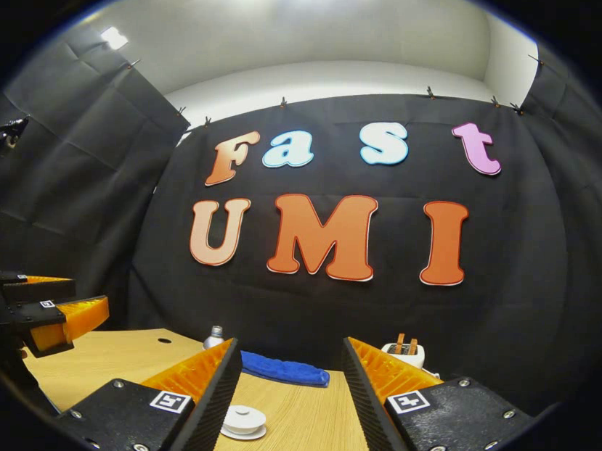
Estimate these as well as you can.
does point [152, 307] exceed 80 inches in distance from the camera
No.
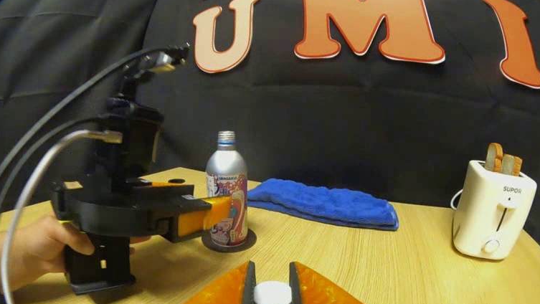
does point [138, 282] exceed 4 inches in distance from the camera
Yes.
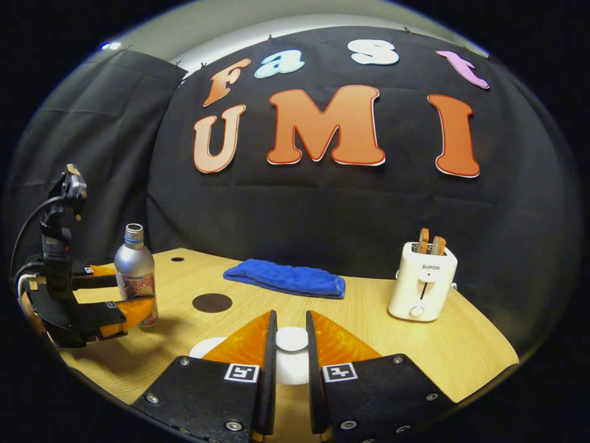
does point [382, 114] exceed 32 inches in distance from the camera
No.
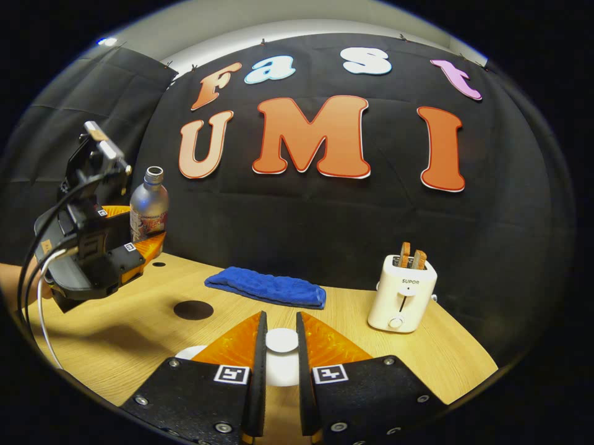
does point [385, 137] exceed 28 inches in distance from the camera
No.
